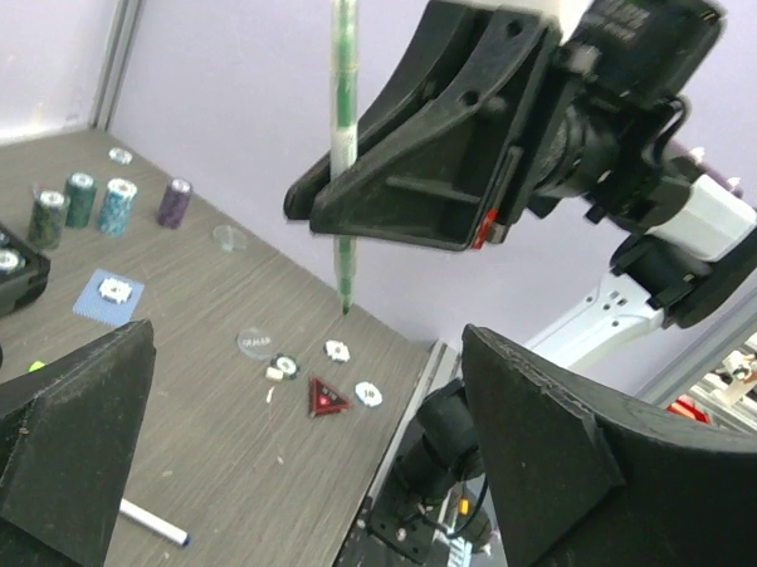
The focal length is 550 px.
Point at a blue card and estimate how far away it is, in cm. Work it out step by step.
Position in the image: (94, 308)
Endpoints: (83, 290), (135, 307)
Apparent size = √((135 − 83)² + (307 − 290)²) = 55 px
Physical size ≈ 6.5 cm
Depth = focal length × physical size / apparent size = 550 × 6.5 / 55 = 65.0 cm
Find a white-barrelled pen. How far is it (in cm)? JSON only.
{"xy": [140, 516], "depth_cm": 46.5}
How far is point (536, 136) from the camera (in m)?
0.23
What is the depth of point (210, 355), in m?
0.66
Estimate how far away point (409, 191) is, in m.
0.22
